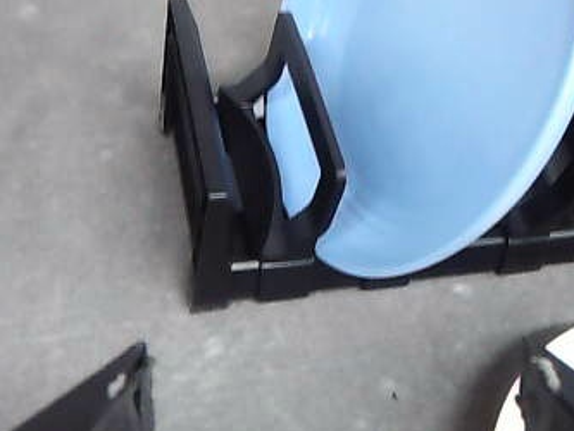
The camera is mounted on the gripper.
Distance from the point at (x=73, y=176) to the point at (x=517, y=414) in centimetres?
It's about 23.1 centimetres.
Find the depth of the point at (x=90, y=362). In centimetres, please.
Approximately 32.7 centimetres.
does the point at (x=162, y=212) exceed 70 centimetres in distance from the camera
Return a boolean.
False
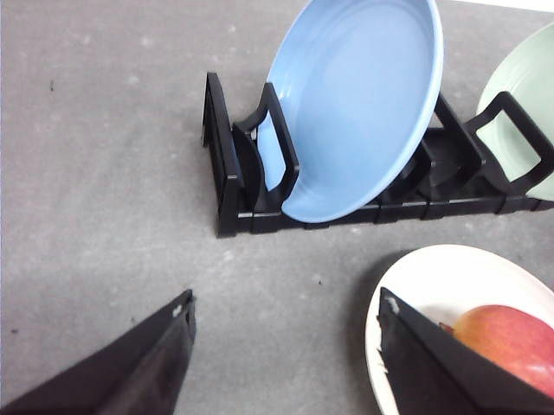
Distance from the pomegranate located at (x=511, y=346) to the point at (x=164, y=375) in centimetres?
It's about 23.3 centimetres.
Find the depth of the pomegranate located at (x=511, y=346). In centimetres, please.
Approximately 24.8 centimetres.
does the point at (x=164, y=375) exceed 4 centimetres in distance from the camera
Return a boolean.
True
